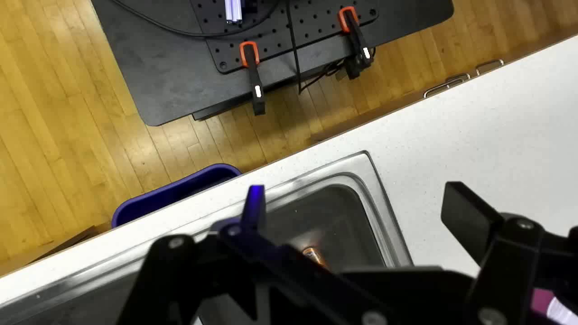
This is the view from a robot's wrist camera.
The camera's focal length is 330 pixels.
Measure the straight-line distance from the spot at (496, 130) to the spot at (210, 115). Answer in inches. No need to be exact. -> Approx. 42 inches.
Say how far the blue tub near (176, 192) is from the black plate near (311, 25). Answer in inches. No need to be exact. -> Approx. 26 inches.
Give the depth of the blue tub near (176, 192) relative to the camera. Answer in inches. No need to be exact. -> Approx. 39 inches.
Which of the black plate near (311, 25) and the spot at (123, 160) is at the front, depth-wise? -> The black plate near (311, 25).
